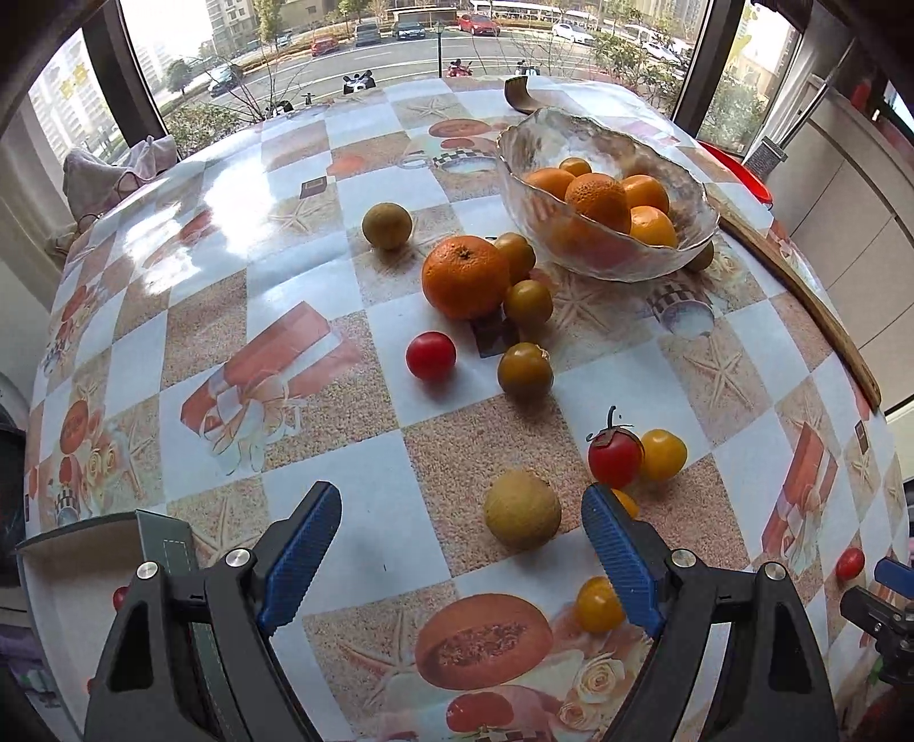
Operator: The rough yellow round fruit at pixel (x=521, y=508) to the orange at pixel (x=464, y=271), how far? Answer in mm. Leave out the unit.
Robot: 93
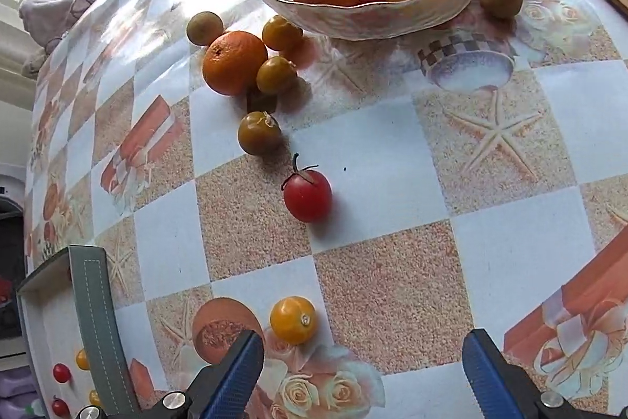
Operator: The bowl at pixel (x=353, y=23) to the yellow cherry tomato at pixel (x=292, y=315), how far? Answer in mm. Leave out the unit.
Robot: 131
